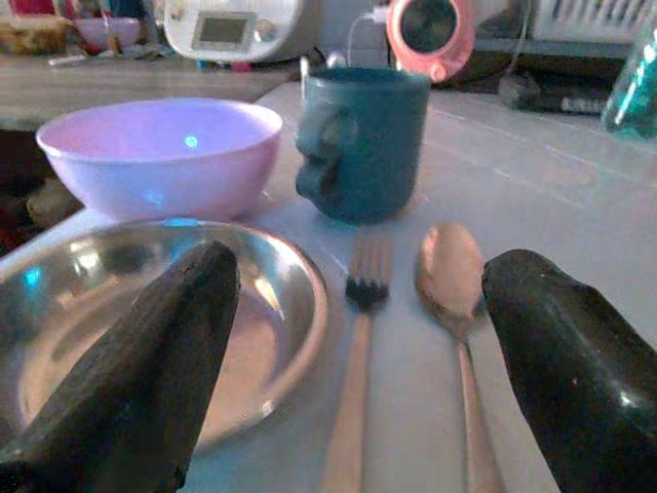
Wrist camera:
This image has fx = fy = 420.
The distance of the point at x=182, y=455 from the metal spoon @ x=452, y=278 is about 16 cm.
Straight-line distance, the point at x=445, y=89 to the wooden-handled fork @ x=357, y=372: 63 cm.
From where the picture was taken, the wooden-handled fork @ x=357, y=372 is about 17 cm away.
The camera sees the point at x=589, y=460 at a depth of 6 cm.
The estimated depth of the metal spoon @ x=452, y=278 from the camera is 20 cm.
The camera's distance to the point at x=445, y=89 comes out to 68 cm.
